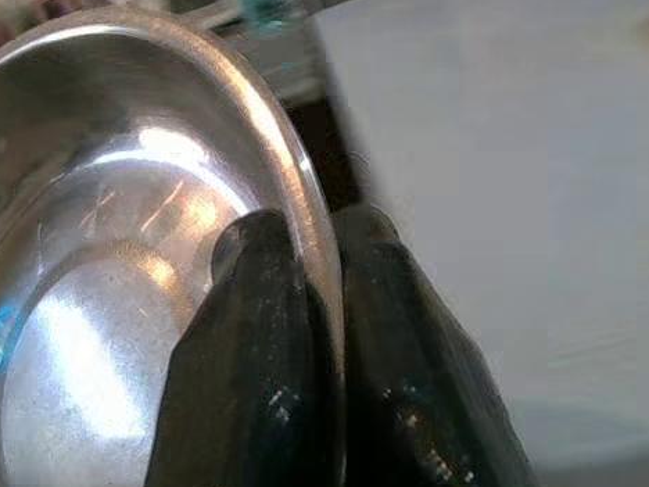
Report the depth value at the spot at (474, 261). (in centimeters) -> 23.4 cm
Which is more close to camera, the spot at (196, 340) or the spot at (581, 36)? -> The spot at (196, 340)
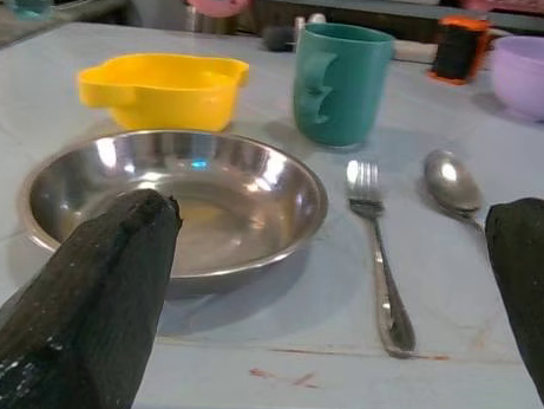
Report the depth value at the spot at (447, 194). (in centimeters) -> 33.5 cm
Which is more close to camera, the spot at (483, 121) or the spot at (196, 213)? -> The spot at (196, 213)
